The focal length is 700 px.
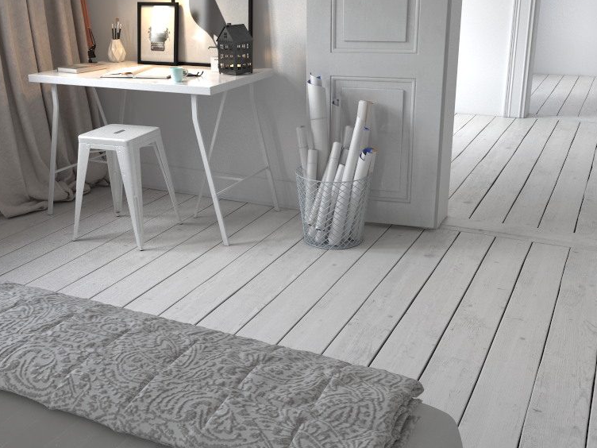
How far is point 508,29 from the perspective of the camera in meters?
6.04

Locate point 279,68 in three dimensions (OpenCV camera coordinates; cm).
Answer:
(-10, -82, 372)

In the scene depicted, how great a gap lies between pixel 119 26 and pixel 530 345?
114 inches

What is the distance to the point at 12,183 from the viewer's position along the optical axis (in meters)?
3.83

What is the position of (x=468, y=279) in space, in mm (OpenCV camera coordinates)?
(737, 239, 3066)

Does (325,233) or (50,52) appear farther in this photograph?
(50,52)

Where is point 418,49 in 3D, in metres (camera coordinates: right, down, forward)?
(0.56, -0.82, 3.31)

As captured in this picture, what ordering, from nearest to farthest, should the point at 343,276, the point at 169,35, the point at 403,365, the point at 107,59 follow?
the point at 403,365 → the point at 343,276 → the point at 169,35 → the point at 107,59

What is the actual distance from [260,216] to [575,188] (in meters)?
1.93

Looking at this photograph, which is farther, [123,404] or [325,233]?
[325,233]

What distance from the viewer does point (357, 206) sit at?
3.33m

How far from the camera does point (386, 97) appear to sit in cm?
343

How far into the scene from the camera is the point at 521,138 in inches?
216

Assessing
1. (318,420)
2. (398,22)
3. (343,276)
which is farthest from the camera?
(398,22)

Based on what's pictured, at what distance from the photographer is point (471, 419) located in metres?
2.13

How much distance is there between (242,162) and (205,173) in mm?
354

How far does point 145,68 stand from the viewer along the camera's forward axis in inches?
141

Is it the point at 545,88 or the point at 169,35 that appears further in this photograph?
the point at 545,88

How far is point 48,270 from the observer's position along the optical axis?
3169 mm

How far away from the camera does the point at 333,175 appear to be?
133 inches

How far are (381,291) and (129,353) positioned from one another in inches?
69.7

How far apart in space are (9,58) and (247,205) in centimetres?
147

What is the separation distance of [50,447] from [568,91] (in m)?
7.31
